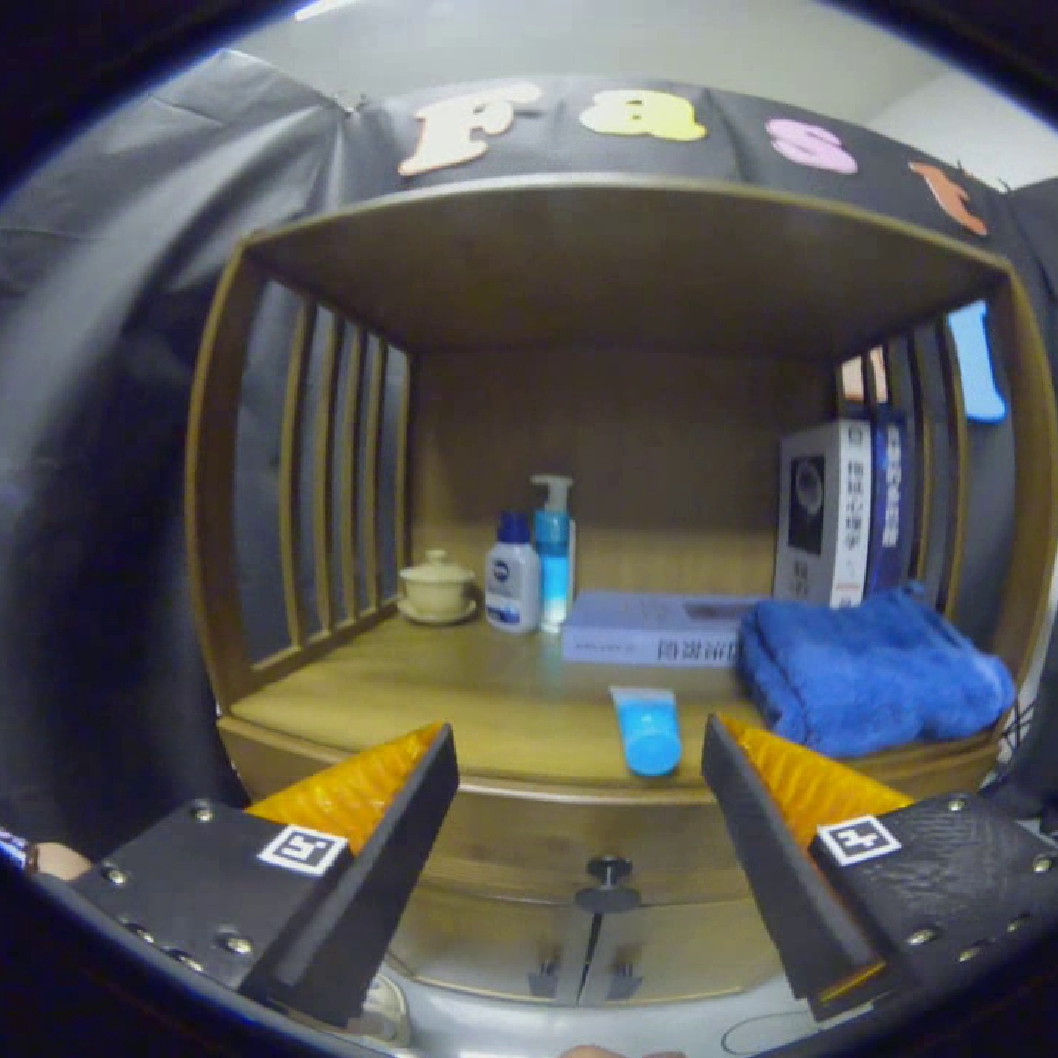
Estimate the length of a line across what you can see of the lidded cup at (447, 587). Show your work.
Actual size ≈ 8.7 cm
Opposite edges: (398, 587), (476, 587)
Size in pixels = 476 − 398 = 78 px
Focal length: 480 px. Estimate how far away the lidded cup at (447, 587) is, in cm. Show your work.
Distance = focal length × actual size ÷ size in pixels = 480 × 8.7 ÷ 78 = 53.5 cm
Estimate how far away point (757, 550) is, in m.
0.572
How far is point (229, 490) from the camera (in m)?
0.269
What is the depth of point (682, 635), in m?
0.412
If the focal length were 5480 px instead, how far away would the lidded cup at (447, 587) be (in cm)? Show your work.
Distance = focal length × actual size ÷ size in pixels = 5480 × 8.7 ÷ 78 = 611.2 cm
